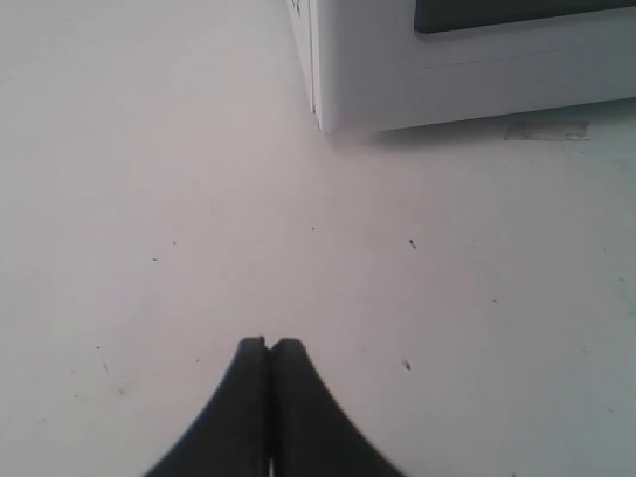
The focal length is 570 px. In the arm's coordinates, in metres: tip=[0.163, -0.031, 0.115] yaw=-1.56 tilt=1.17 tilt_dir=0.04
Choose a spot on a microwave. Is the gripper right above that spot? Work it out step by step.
Microwave: at (359, 67)
Going straight down, the gripper lands: below the picture
Offset right in the picture ≈ 0.050 m
Offset up in the picture ≈ 0.237 m
Picture right, in the arm's axes = (cos(yaw), sin(yaw)) = (cos(-1.56), sin(-1.56)) = (0.011, -1.000)
Picture up, in the arm's axes = (-sin(yaw), cos(yaw)) = (1.000, 0.011)
Move = offset right × picture right + offset up × picture up = 0.050 × (0.011, -1.000) + 0.237 × (1.000, 0.011) = (0.238, -0.047) m
Goal = tip + move = (0.163, -0.031) + (0.238, -0.047) = (0.401, -0.078) m
Length of the move = √(0.238² + (-0.047)²) = 0.243 m
Lined up (within 0.02 m)? 0.243 ≥ 0.02, so no
